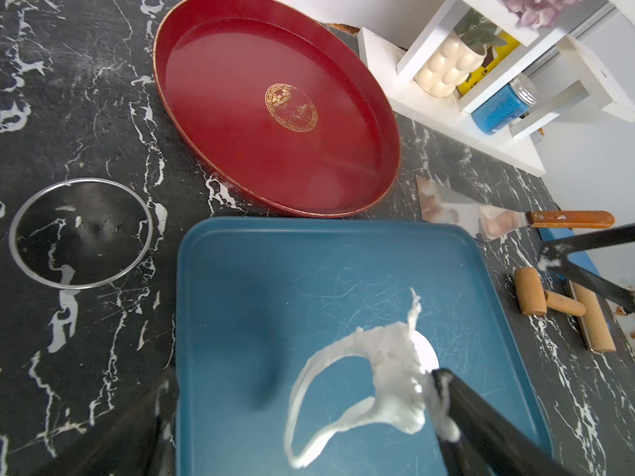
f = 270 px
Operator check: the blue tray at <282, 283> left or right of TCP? left
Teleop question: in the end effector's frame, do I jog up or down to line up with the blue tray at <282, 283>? down
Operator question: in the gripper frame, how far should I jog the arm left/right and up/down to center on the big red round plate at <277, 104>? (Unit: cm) left by 3.3 cm, up by 7.1 cm
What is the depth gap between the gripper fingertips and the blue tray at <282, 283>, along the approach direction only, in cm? 13.4 cm
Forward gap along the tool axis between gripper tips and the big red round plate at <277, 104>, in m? 0.293 m
